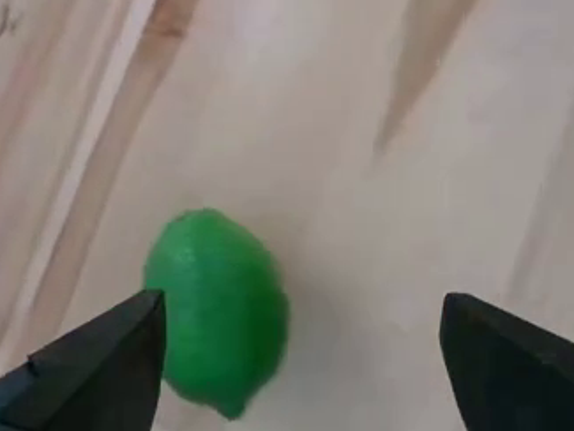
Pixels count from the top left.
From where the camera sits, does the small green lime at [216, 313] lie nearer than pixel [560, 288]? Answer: Yes
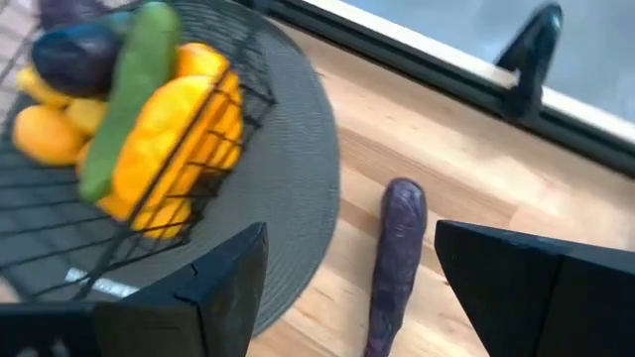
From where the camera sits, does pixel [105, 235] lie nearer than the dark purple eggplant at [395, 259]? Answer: No
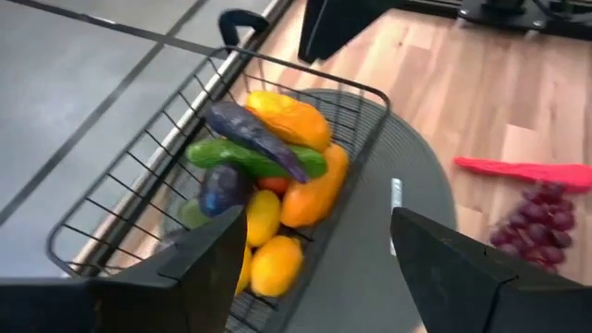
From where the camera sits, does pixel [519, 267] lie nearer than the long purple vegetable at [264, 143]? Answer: Yes
